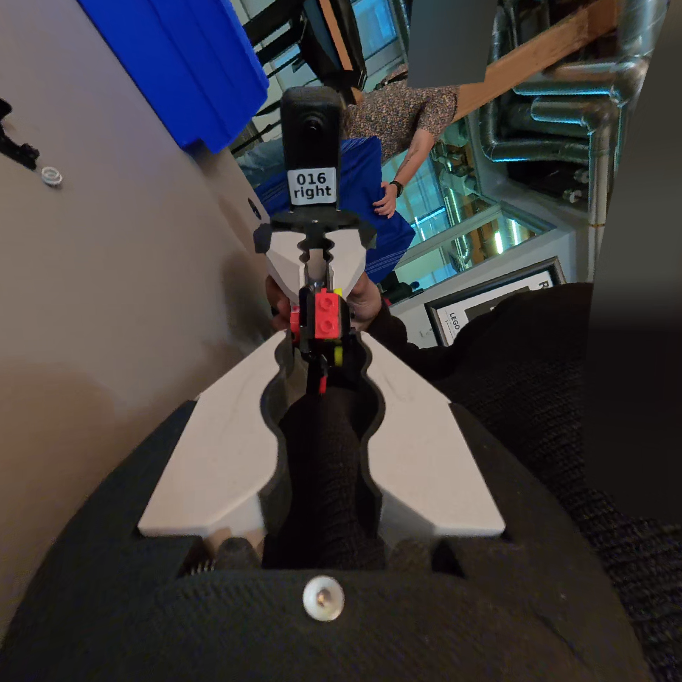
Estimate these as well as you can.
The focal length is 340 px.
which one closer to camera, the surface at [32, 319] or the surface at [462, 282]? Format: JSON Answer: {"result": "surface at [32, 319]"}
Looking at this photo, what's the depth of the surface at [332, 56]? In mm, please. Format: JSON Answer: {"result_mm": 1432}
From where this photo was taken, how far away is the brick model at [325, 320]? In mm, please. Format: JSON Answer: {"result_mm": 123}
What distance is the grey table at [54, 311] from the camera at? In mm, please. Format: JSON Answer: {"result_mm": 134}
Is the surface at [562, 482] farther from the camera than the surface at [171, 502], or is it the other way around? Format: JSON Answer: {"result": "surface at [562, 482]"}
